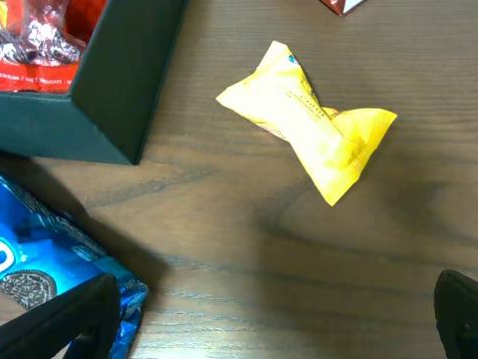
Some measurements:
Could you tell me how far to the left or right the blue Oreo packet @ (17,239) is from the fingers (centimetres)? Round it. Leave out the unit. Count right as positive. -13
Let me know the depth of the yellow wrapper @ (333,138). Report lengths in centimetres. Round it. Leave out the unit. 19
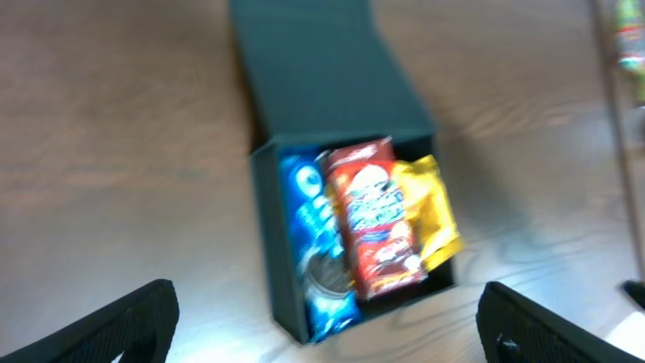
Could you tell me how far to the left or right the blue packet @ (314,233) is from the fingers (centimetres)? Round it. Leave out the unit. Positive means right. -1
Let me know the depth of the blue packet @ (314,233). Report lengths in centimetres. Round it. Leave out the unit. 30
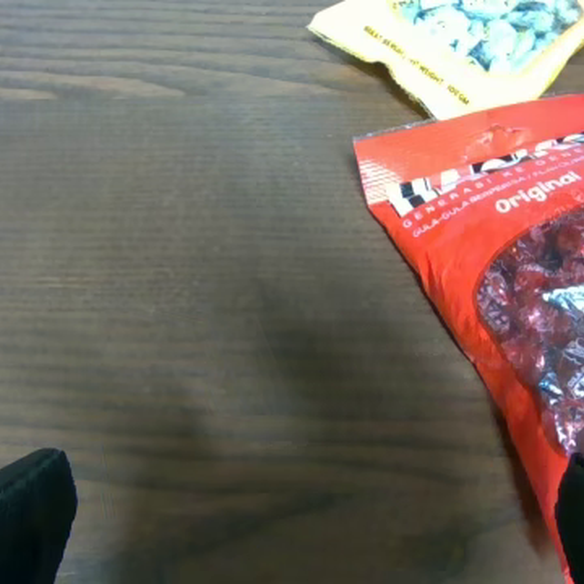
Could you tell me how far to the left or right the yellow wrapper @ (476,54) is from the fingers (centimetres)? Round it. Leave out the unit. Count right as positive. 8
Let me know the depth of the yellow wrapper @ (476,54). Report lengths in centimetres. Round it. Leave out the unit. 24
